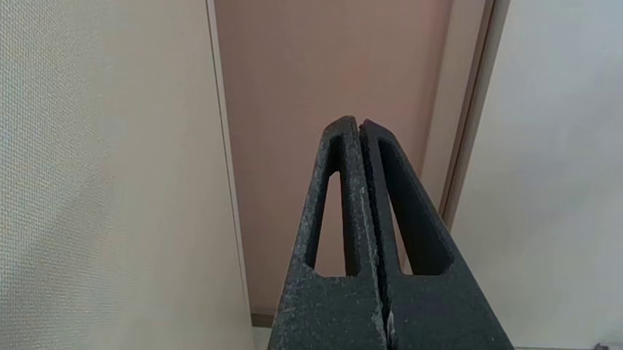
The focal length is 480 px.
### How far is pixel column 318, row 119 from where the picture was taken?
approximately 64.6 centimetres

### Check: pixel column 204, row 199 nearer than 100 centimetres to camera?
yes

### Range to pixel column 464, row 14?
approximately 52.0 centimetres

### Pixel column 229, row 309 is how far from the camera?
approximately 68.6 centimetres

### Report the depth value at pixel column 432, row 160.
approximately 64.0 centimetres

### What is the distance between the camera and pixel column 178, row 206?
approximately 45.3 centimetres

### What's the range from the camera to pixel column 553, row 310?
approximately 73.7 centimetres

